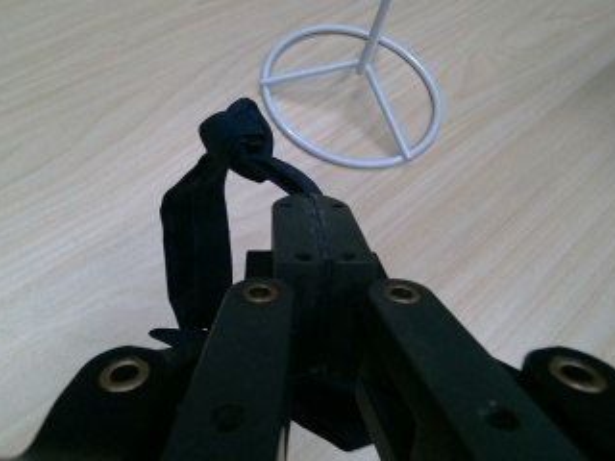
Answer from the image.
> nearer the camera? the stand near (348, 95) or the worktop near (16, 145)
The worktop.
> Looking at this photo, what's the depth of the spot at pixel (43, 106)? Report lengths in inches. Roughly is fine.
Estimated at 10 in.
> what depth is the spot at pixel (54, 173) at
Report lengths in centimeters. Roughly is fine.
Roughly 24 cm from the viewpoint.
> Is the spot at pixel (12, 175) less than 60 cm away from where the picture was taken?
yes
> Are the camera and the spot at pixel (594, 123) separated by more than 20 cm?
yes
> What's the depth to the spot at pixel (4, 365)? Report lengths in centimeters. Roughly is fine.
20 cm or so.
